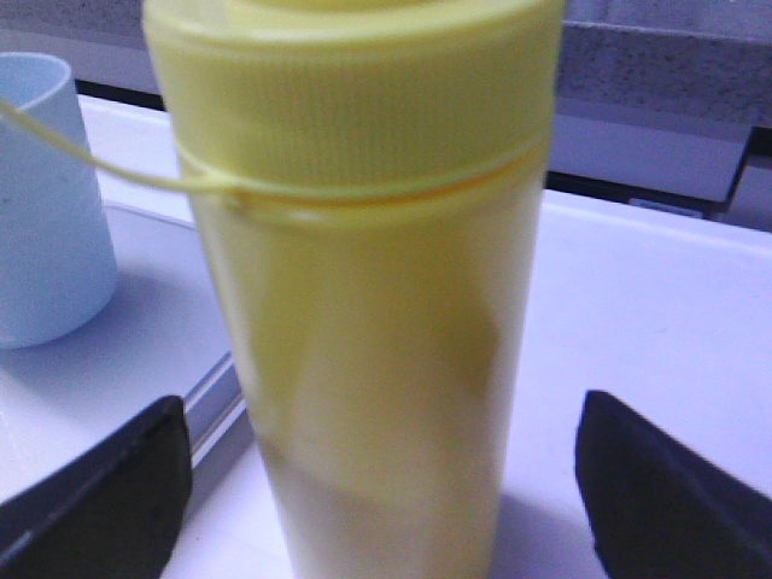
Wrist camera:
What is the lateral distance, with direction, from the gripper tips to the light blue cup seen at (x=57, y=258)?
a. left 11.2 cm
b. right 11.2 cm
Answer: a. left 11.2 cm
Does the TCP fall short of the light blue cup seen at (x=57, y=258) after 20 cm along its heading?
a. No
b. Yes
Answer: a. No
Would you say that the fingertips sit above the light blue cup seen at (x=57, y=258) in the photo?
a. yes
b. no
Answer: b. no
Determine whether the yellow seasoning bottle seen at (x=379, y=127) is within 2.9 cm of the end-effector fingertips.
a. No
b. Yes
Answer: a. No
